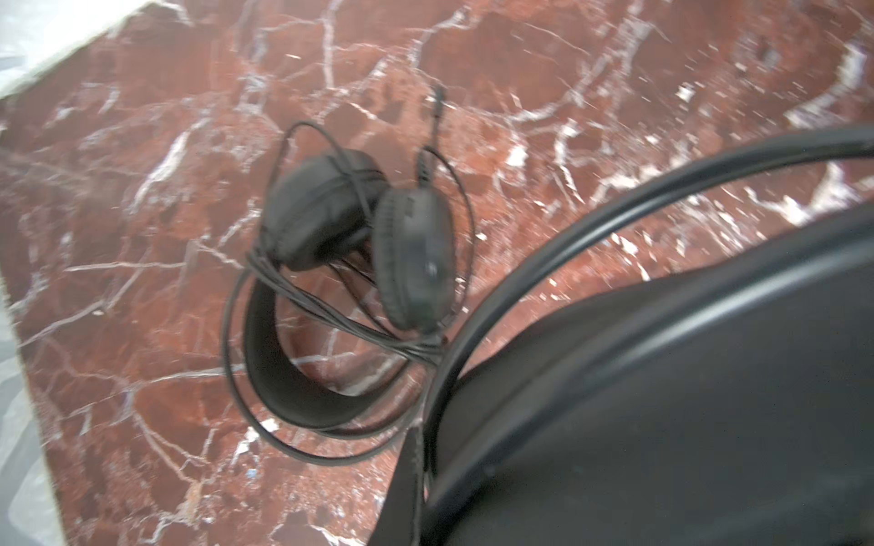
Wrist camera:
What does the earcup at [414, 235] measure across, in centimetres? approx. 5.2 cm
